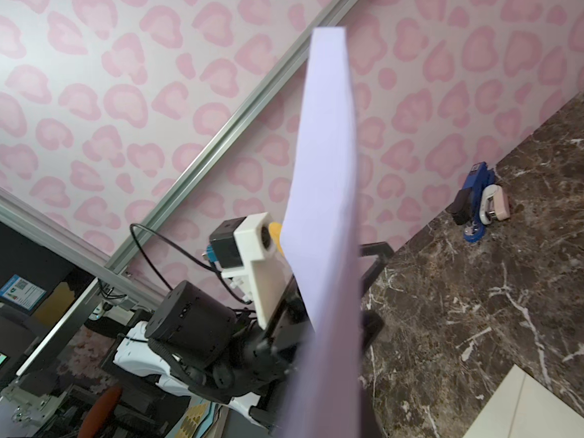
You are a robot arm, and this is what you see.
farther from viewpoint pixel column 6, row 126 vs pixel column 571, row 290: Pixel column 6, row 126.
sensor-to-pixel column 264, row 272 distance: 28 cm.
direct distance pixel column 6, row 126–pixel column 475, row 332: 83 cm.
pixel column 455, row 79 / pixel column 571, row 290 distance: 39 cm.
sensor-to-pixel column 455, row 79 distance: 58 cm.
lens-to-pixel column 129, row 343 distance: 48 cm.
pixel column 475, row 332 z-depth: 44 cm.
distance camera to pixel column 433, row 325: 50 cm.
